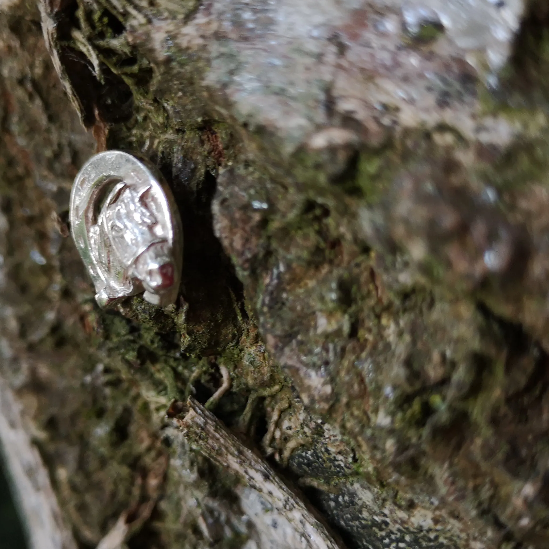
1. Give me the depth of the horseshoe pendant near column 127, row 229. No need to be exact.
Roughly 8 cm from the viewpoint.
